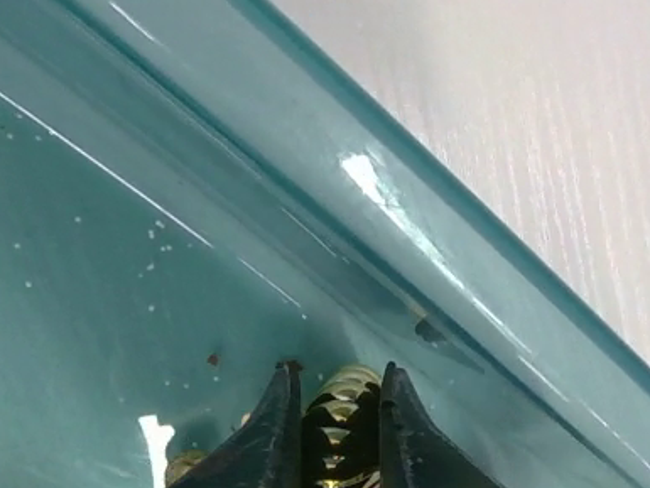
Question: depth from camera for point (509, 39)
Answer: 16.2 centimetres

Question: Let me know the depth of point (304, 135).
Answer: 8.4 centimetres

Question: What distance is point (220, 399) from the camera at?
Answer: 16.2 centimetres

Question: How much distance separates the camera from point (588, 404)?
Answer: 9.9 centimetres

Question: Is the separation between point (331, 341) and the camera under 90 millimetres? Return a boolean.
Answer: false

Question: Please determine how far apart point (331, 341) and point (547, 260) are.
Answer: 6.2 centimetres

